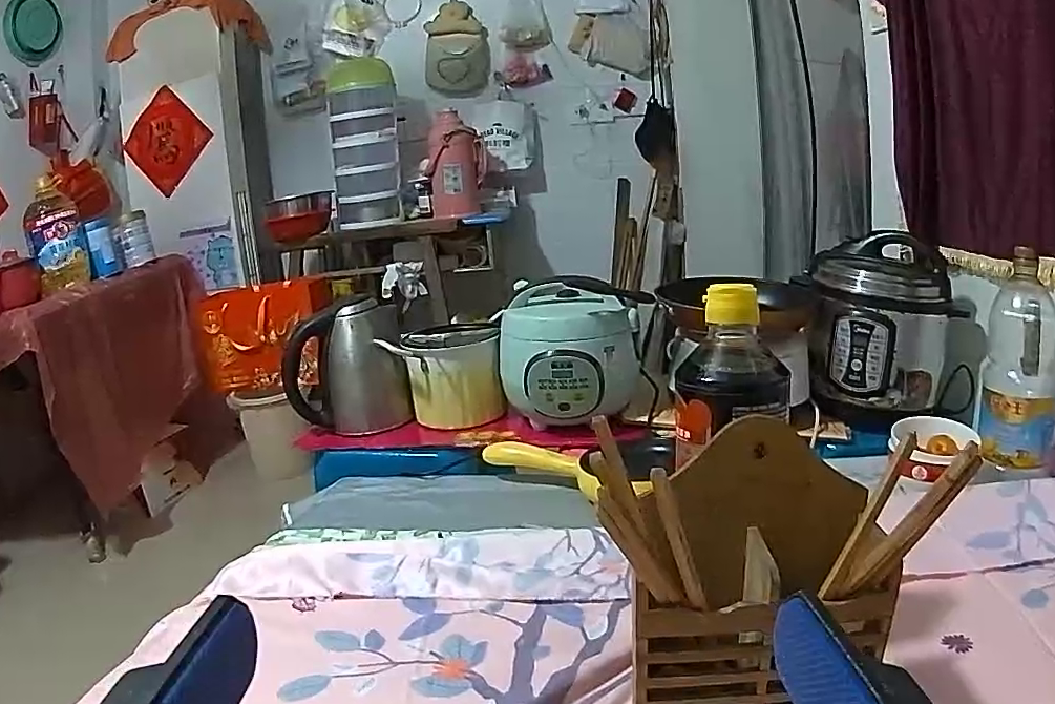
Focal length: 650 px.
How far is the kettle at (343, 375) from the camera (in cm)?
109.2
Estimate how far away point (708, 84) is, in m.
1.976
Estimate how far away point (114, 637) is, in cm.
126.6
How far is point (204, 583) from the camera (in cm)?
147.8
